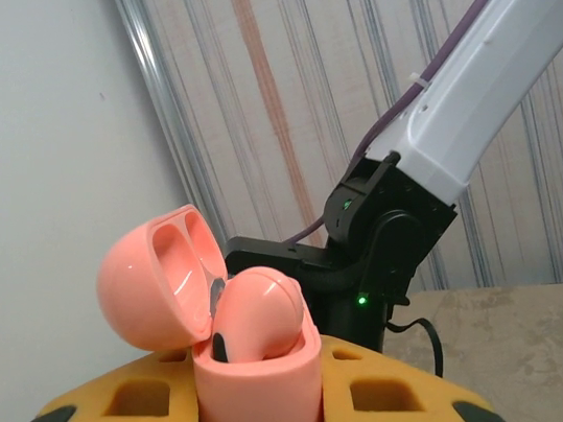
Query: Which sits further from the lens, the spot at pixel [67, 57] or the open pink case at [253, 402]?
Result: The spot at pixel [67, 57]
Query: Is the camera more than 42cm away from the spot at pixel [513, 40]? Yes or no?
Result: No
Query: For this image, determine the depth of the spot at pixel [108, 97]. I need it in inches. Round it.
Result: 33in
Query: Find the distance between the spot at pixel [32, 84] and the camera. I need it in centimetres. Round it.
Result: 71cm
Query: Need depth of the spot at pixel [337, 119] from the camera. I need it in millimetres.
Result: 771mm
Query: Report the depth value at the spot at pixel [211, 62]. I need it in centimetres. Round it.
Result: 84cm
